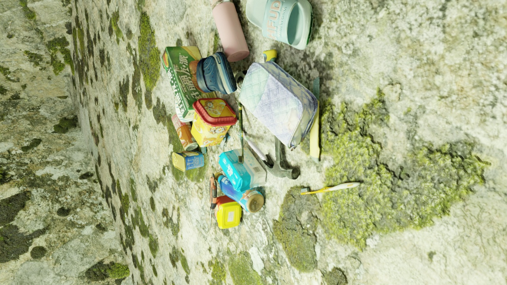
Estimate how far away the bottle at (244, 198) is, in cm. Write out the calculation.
Edge pixels: (214, 176), (264, 201)
Physical size: about 17.0 cm
Apparent size = sqrt((264 - 214)^2 + (201 - 176)^2) = 56 px
Focal length: about 360 px
Depth = focal length * physical size / apparent size = 360 * 17.0 / 56 = 109.3 cm
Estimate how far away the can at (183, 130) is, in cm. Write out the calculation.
Edge pixels: (175, 114), (191, 150)
Physical size: about 14.9 cm
Apparent size = sqrt((191 - 175)^2 + (150 - 114)^2) = 39 px
Depth = focal length * physical size / apparent size = 360 * 14.9 / 39 = 137.5 cm
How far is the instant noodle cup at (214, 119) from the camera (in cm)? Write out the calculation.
Edge pixels: (214, 97), (214, 145)
Physical size: about 14.5 cm
Apparent size = 145 - 97 = 48 px
Depth = focal length * physical size / apparent size = 360 * 14.5 / 48 = 108.8 cm
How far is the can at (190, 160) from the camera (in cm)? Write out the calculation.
Edge pixels: (172, 162), (204, 159)
Physical size: about 11.7 cm
Apparent size = sqrt((204 - 172)^2 + (162 - 159)^2) = 32 px
Depth = focal length * physical size / apparent size = 360 * 11.7 / 32 = 131.6 cm
